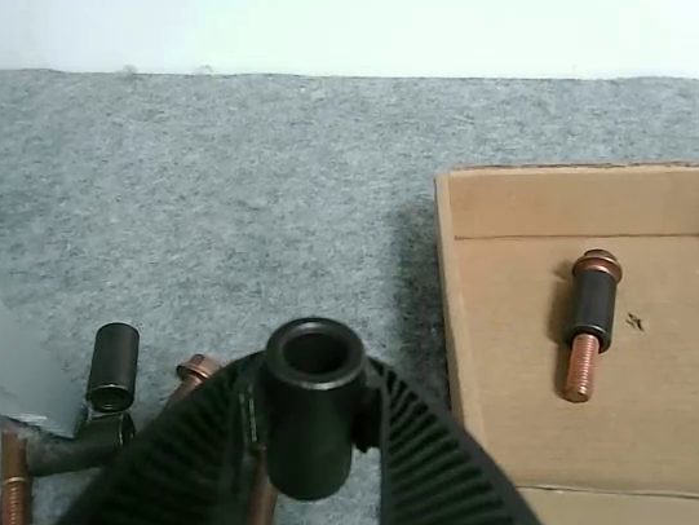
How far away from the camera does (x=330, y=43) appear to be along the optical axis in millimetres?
430

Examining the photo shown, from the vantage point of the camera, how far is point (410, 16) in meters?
0.409

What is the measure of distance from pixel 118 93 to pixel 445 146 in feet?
0.825

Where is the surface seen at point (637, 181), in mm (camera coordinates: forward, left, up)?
(273, -134, 38)

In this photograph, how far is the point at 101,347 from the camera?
240 mm

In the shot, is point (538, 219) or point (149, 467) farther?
point (538, 219)

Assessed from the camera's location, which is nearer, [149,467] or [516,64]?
[149,467]

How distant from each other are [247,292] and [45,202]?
151 millimetres

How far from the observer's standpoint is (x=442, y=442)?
3.85 inches

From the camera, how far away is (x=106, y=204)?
335mm

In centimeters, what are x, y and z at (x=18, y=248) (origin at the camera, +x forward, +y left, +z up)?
(31.1, 17.6, 0.7)

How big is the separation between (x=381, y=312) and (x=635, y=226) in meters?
0.134

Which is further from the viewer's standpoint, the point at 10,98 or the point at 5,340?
the point at 10,98

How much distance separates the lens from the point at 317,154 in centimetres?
36.4

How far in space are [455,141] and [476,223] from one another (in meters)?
0.099

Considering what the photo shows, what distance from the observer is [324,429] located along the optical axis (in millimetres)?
114

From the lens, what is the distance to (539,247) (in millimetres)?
288

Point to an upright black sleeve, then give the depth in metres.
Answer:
(306, 442), 0.116 metres
